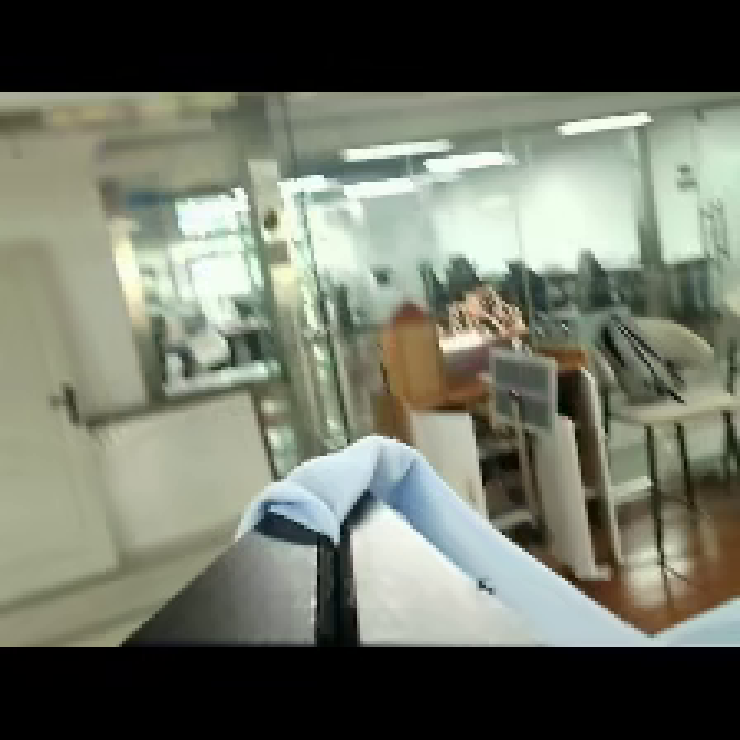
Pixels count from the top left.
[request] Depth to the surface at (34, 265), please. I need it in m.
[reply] 3.09
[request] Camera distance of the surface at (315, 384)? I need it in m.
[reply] 3.41
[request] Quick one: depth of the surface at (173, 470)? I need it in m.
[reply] 3.21
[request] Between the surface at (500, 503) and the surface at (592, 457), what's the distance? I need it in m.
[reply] 0.41
